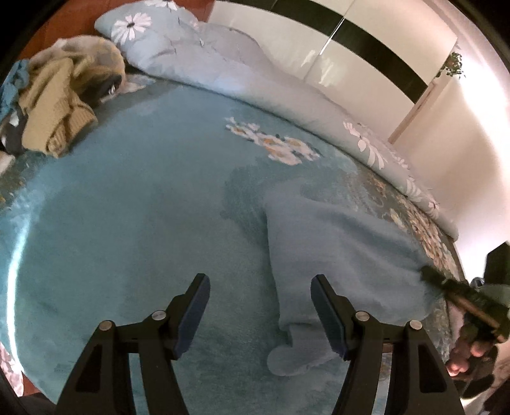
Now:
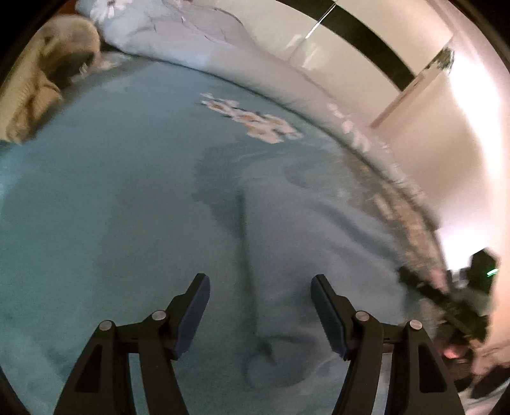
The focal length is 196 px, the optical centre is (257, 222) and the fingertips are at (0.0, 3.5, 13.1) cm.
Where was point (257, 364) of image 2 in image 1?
[277, 355]
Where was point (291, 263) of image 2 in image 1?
[309, 269]
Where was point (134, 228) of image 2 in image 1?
[166, 239]
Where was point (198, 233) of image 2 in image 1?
[225, 245]
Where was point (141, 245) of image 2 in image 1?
[172, 255]
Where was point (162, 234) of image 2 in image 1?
[192, 245]
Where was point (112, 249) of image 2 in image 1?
[145, 257]
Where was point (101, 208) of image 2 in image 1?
[134, 221]
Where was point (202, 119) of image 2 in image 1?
[226, 142]
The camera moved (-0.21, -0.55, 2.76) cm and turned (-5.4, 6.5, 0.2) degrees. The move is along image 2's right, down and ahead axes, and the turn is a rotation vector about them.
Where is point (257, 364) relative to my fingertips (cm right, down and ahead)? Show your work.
Same point in image 1: (277, 355)
Lens distortion: large, but it mostly cancels out here
Without the rotation = (277, 355) rotated by (5.4, -6.5, -0.2) degrees = (255, 329)
Disparity in y = 329 - 364 = -35 px
Pixels from centre = 329 - 222 = 107 px
Depth = (focal length * move down - pixels from centre * move ahead) / disparity = (196 * (-0.55) - 107 * 2.76) / (-35) = (-107.8 - 295.32) / (-35) = -403.12 / (-35) = 11.5 cm
Right of the camera: about 0.0 cm
Down from the camera: about 10.3 cm
From the fingertips = (right, down, depth) - fingertips = (0.0, 10.3, 11.5) - (0.0, 3.5, 13.1) = (0.0, 6.8, -1.6) cm
Would closing now pinch that exact spot? no
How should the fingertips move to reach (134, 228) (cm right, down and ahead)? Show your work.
Same point in image 1: (166, 239)
Lens distortion: too large to triangulate
Depth: about 14.1 cm
Right of the camera: about -10.3 cm
Down from the camera: about 0.5 cm
From the fingertips = (right, down, depth) - fingertips = (-10.3, 0.5, 14.1) - (0.0, 3.5, 13.1) = (-10.3, -3.0, 1.0) cm
Would closing now pinch that exact spot? no
